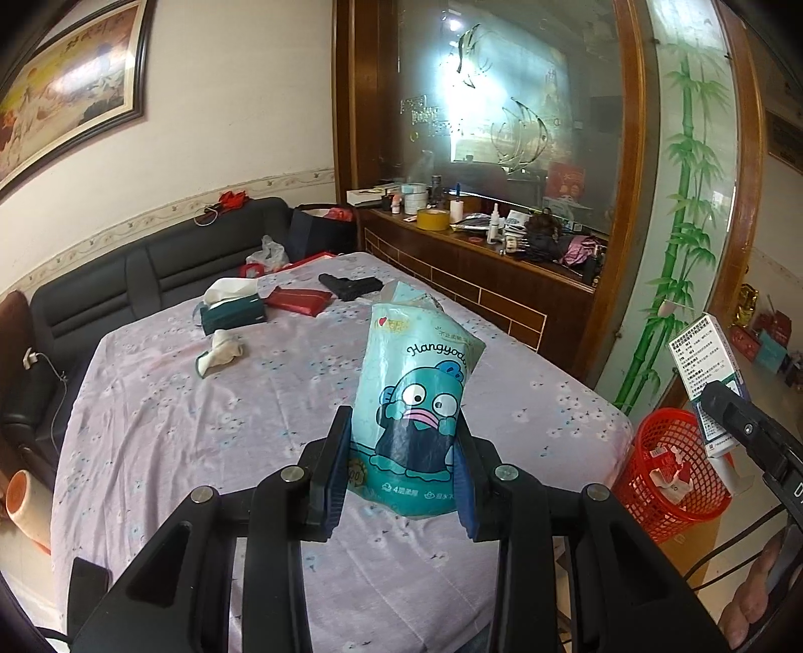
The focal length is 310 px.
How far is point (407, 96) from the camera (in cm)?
101.6
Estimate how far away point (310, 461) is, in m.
0.085
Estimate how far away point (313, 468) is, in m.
0.081
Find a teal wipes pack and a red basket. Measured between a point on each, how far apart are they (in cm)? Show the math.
Teal wipes pack: pixel (419, 363), depth ~ 10.2 cm
Red basket: pixel (642, 493), depth ~ 26.3 cm
Difference across the image ~ 36.2 cm
Depth difference = 26.3 - 10.2 = 16.1 cm
Straight-line distance = sqrt(difference across the image**2 + depth difference**2) = sqrt(36.2**2 + 16.1**2) = 39.6 cm
